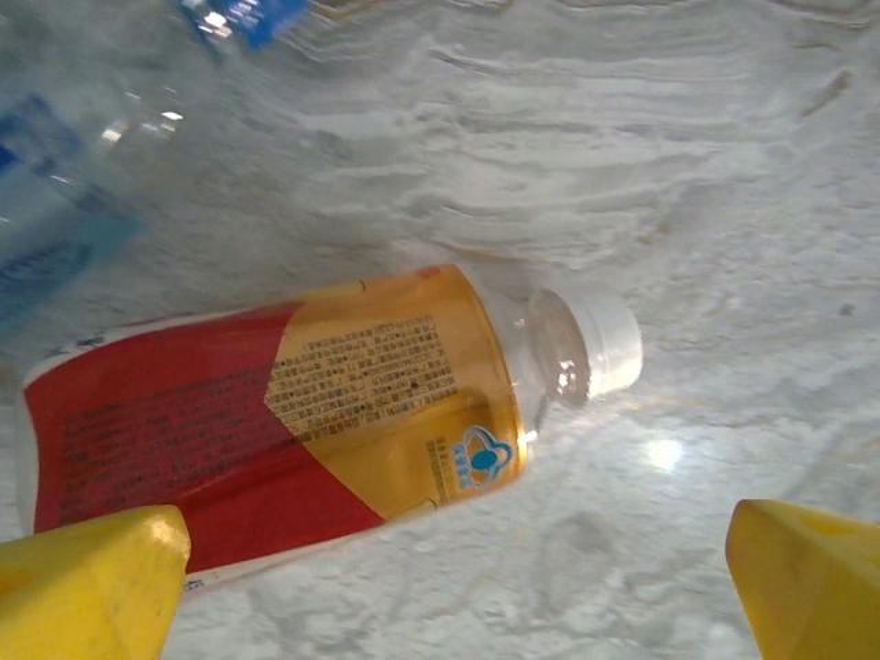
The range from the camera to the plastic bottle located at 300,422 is 108 millimetres.
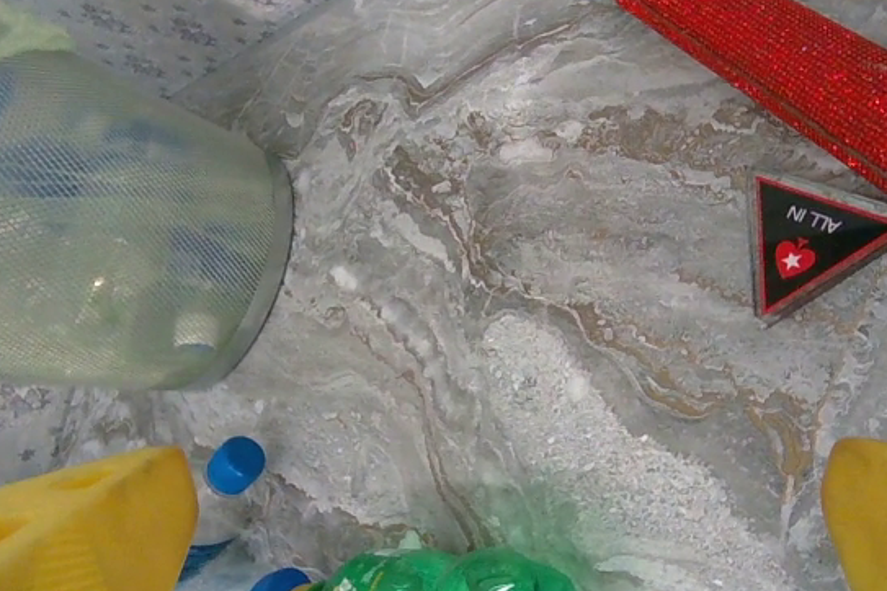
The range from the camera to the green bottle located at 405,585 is 255 millimetres.
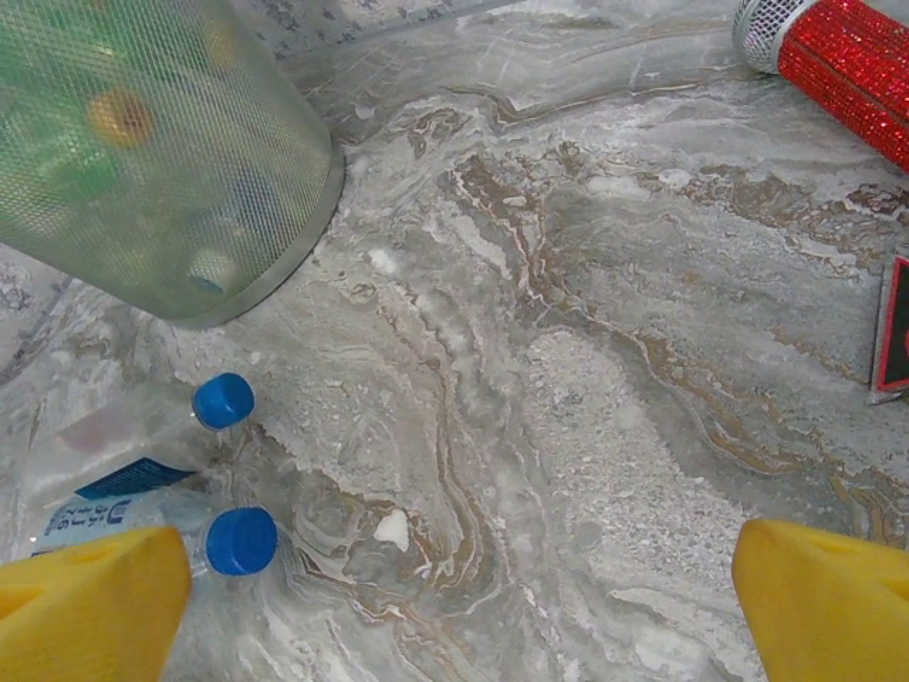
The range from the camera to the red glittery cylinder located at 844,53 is 236 millimetres.
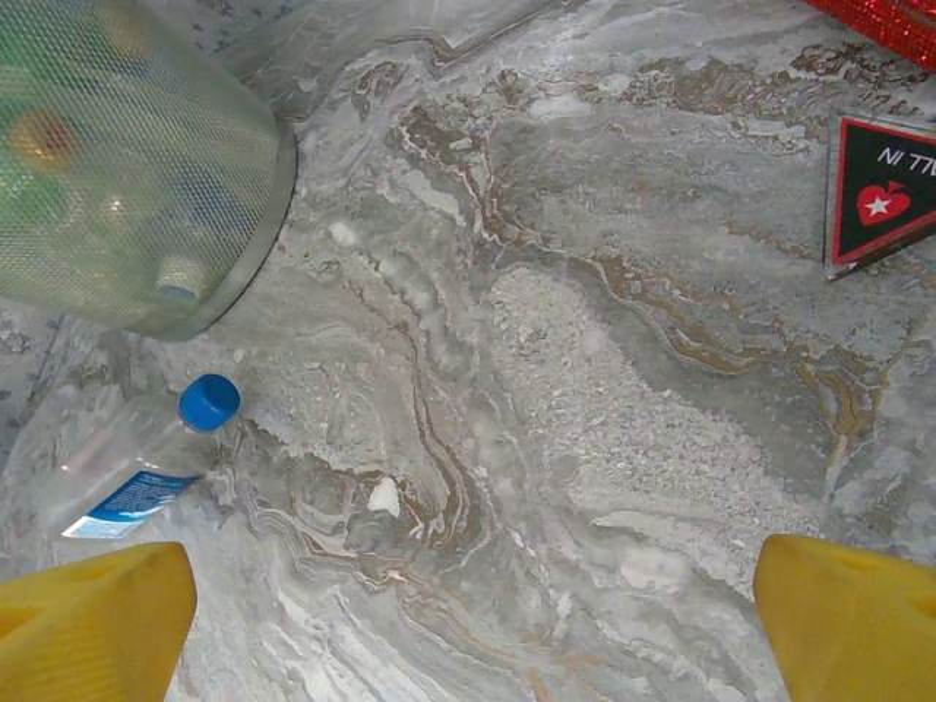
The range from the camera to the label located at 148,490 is 348 millimetres.
